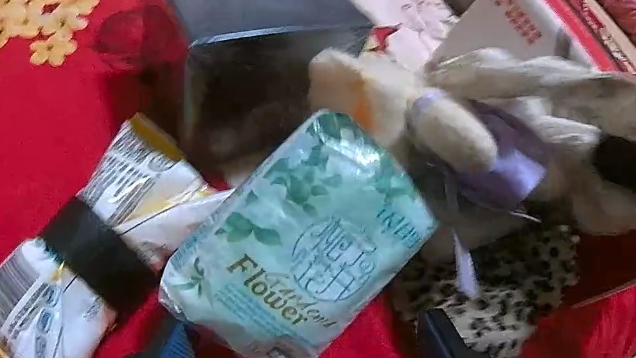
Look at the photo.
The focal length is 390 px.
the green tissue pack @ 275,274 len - 7.4 cm
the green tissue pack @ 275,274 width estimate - 5.1 cm
